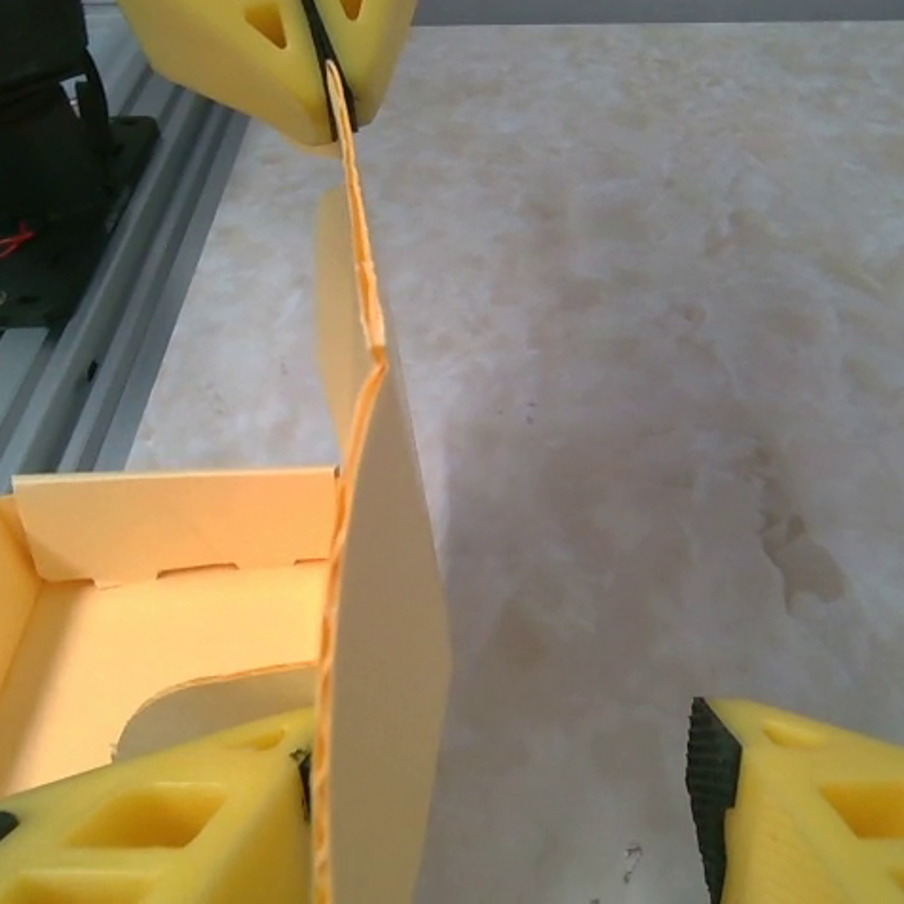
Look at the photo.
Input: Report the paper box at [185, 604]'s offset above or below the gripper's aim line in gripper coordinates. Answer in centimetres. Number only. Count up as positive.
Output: -9.0
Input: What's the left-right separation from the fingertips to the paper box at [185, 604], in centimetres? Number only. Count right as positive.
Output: -11.9
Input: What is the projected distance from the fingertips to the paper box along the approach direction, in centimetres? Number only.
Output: 14.7
